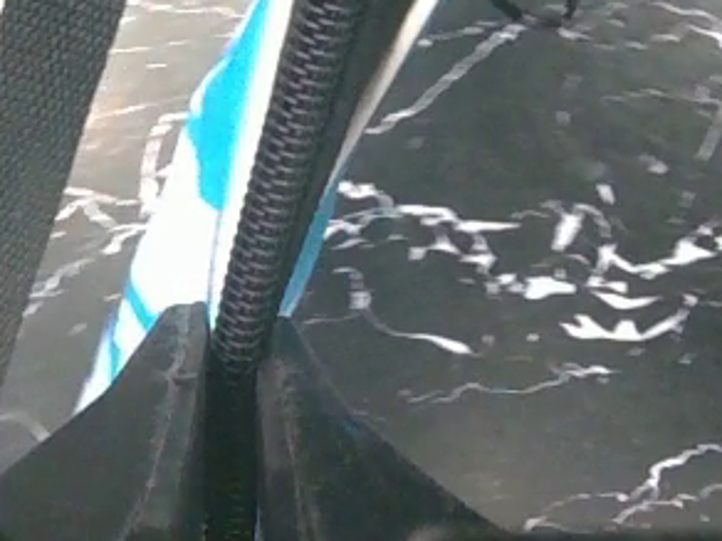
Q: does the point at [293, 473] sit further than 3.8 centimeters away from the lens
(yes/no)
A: yes
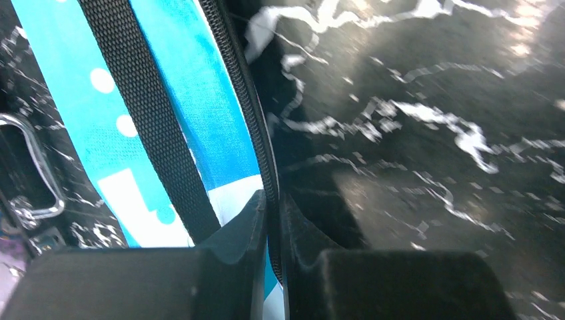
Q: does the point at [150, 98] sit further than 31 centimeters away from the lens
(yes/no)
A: no
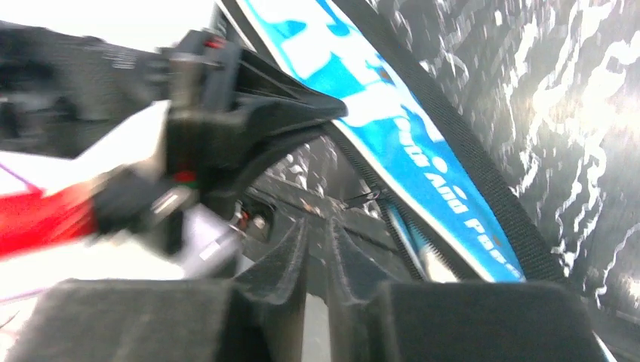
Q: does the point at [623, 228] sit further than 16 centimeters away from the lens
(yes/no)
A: yes
